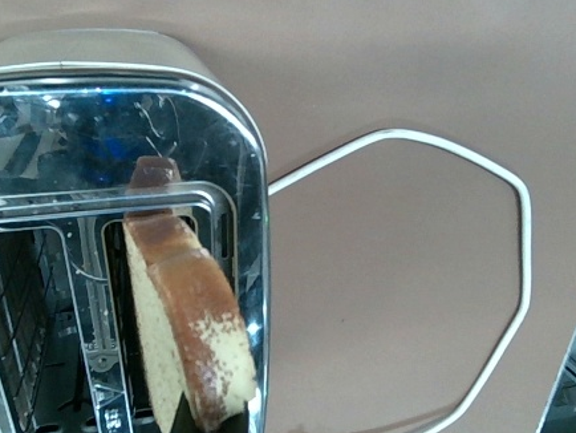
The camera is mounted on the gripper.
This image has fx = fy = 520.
Operator: How far are the bread at (189, 312) and the surface at (136, 227) from each other?
1. 0.9 inches 2. 1.9 inches 3. 1.3 inches
Robot: 2.
Operator: How far are the surface at (490, 84) and the toaster at (96, 312) from each other?
1. 7.0 inches 2. 14.2 inches 3. 3.4 inches
Robot: 2.
Operator: How far are the surface at (303, 226) and the surface at (479, 353) from each other?
1. 10.6 inches 2. 16.2 inches
Robot: 1.
Operator: How far are the surface at (485, 316) and the surface at (4, 311) from each other?
1. 27.5 inches 2. 18.2 inches
Robot: 2.
Operator: From the camera's viewpoint, is the bread at (189, 312) closer in than the toaster at (96, 312)?
1. No 2. Yes
Robot: 2.
Operator: Who is nearer to the camera, the surface at (479, 353) or the surface at (4, 311)?
1. the surface at (4, 311) 2. the surface at (479, 353)
Robot: 1.
